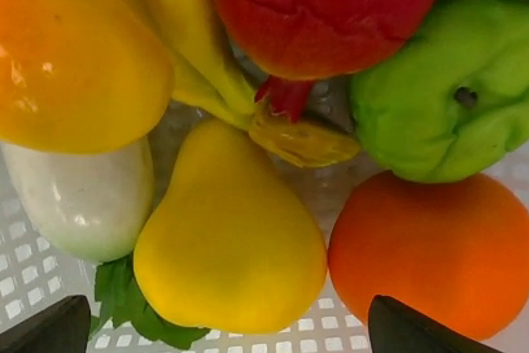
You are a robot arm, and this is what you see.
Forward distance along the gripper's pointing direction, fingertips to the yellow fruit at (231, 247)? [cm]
3.2
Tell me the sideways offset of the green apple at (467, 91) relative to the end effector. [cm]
7.2 to the right
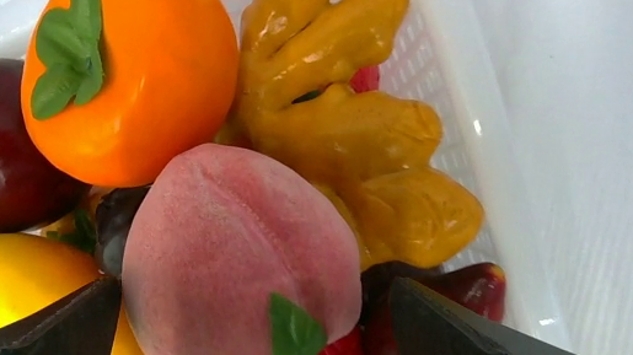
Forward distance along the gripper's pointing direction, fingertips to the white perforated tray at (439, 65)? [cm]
6.7
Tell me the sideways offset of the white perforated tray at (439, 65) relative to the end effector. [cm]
6.5 to the right
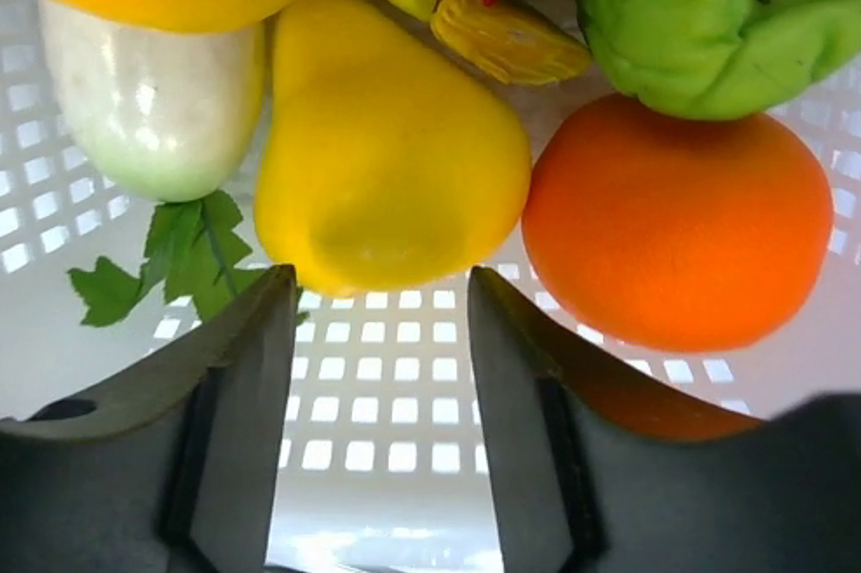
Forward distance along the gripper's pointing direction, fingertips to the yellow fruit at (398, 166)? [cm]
2.9
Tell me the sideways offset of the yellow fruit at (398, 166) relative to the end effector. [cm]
0.5 to the right
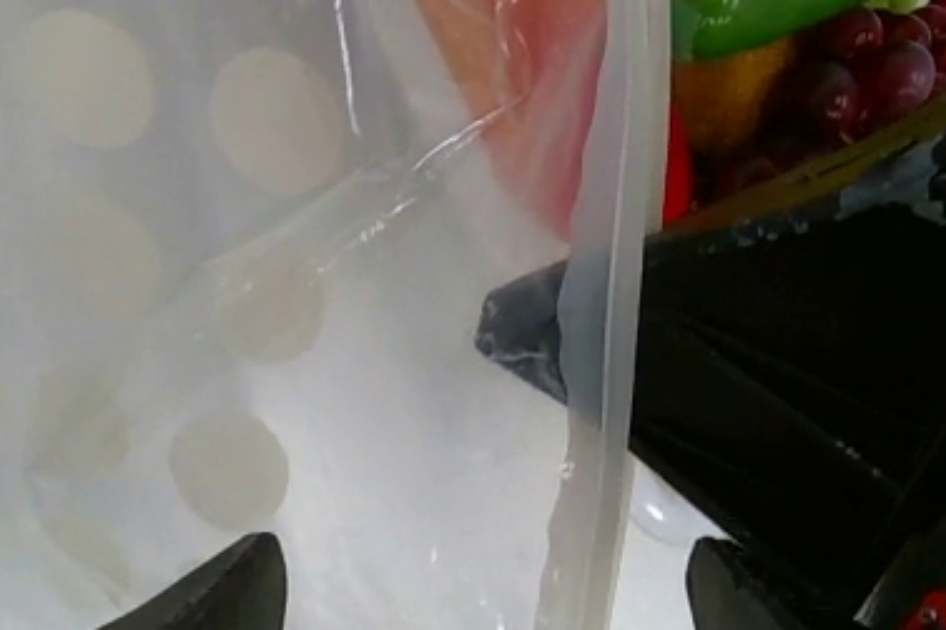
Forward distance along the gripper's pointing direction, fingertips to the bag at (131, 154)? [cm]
18.1
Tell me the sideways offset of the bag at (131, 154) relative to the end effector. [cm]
11.6 to the left
